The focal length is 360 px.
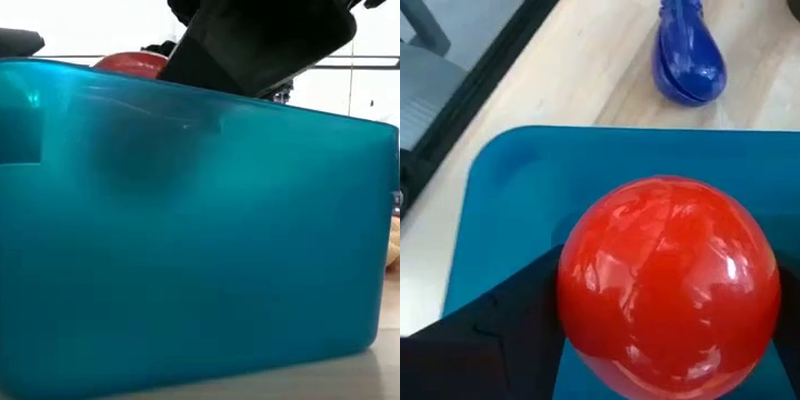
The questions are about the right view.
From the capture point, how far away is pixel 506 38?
22.5 cm

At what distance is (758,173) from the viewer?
13.4 centimetres

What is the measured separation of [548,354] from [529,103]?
0.156 metres

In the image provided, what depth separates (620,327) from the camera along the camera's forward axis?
0.248 ft

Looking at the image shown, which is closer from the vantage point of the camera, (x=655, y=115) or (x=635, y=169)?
(x=635, y=169)

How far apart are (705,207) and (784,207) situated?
102 mm

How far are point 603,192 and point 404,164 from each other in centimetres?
10.7

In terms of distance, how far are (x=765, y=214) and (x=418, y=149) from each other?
0.599 ft

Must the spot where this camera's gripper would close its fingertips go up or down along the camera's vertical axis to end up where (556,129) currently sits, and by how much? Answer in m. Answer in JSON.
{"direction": "up", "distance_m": 0.042}

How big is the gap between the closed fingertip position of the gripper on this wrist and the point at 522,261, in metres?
0.069

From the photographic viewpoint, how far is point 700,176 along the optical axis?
0.464 ft

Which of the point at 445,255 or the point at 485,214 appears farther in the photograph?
the point at 445,255

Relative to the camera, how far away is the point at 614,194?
0.089m

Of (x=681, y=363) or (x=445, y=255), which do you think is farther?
(x=445, y=255)

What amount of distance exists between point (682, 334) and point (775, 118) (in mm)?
151

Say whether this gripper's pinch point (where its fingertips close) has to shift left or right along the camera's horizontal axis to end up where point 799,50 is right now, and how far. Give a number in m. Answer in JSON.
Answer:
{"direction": "right", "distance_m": 0.091}

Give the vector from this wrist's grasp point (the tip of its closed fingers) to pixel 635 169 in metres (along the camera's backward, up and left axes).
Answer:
(-0.033, 0.030, 0.008)

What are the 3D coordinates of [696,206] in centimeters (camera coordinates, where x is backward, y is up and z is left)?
(-8.1, -0.1, -2.2)

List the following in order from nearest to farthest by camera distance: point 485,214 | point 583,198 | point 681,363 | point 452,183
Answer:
point 681,363, point 485,214, point 583,198, point 452,183

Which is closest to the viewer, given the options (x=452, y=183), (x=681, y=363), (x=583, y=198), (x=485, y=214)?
(x=681, y=363)

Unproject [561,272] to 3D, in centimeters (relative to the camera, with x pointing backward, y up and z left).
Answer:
(-8.7, -1.7, 0.9)

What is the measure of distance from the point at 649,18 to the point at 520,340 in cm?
20.4

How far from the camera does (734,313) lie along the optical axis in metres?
0.073

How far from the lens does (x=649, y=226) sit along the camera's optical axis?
0.078 metres

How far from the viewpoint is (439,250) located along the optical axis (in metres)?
0.190

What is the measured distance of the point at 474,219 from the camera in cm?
12.2

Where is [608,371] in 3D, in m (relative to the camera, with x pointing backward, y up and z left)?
(-0.081, -0.038, -0.002)
